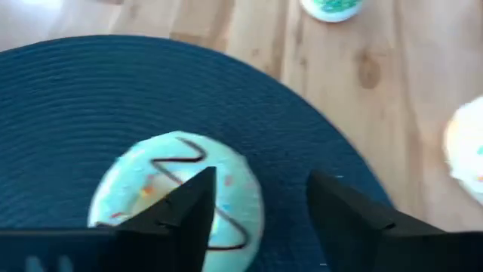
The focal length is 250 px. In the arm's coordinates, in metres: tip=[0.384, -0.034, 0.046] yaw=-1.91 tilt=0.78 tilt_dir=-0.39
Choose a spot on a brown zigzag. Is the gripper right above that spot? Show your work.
Brown zigzag: pixel (179, 159)
Where the gripper would land: (262, 187)
Offset right in the image: about -0.040 m
Offset up in the image: about 0.011 m
Image right, in the arm's axes = (cos(yaw), sin(yaw)) = (cos(-1.91), sin(-1.91)) = (-0.333, -0.943)
Image up, in the arm's axes = (-sin(yaw), cos(yaw)) = (0.943, -0.333)
Move = offset right * image right + offset up * image up = -0.040 * (-0.333, -0.943) + 0.011 * (0.943, -0.333) = (0.024, 0.034) m
Target = tip + move = (0.384, -0.034) + (0.024, 0.034) = (0.408, 0.000) m
Length of the move = sqrt(0.024^2 + 0.034^2) = 0.042 m
Lined up (within 0.02 m)? 0.042 >= 0.02, so no
